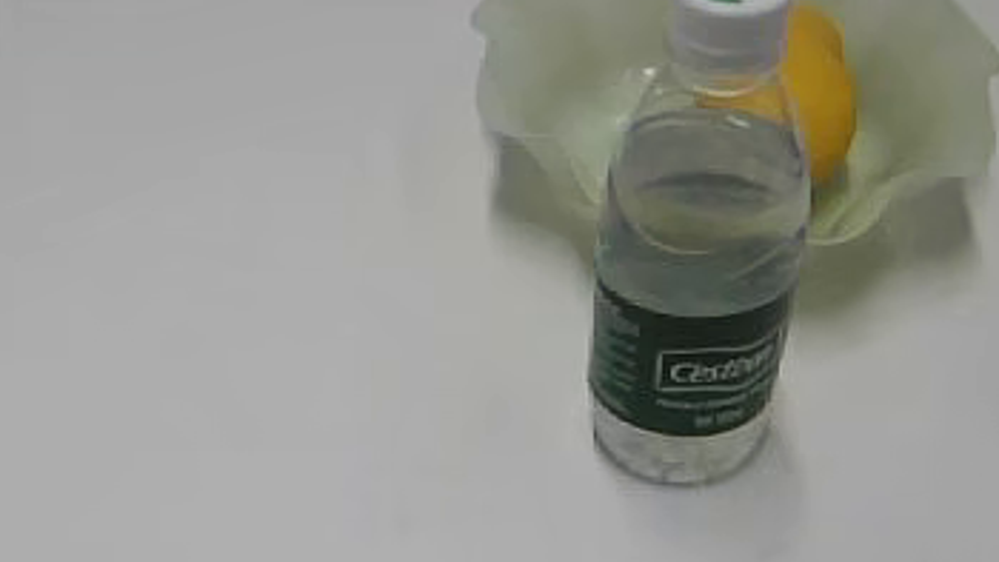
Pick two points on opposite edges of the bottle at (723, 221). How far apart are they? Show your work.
Real span ~ 5.8 cm
Endpoints: (607, 201), (804, 235)
Span in pixels = sqrt((804 - 607)**2 + (235 - 201)**2) = 200 px
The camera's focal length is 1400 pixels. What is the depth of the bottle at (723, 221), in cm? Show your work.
Distance from the camera = focal length * real span / span in pixels = 1400 * 5.8 / 200 = 40.6 cm
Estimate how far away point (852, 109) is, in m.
0.558
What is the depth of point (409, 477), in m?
0.470
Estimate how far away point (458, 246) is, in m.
0.553
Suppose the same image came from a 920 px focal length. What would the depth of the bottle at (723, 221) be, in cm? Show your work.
Distance from the camera = focal length * real span / span in pixels = 920 * 5.8 / 200 = 26.7 cm
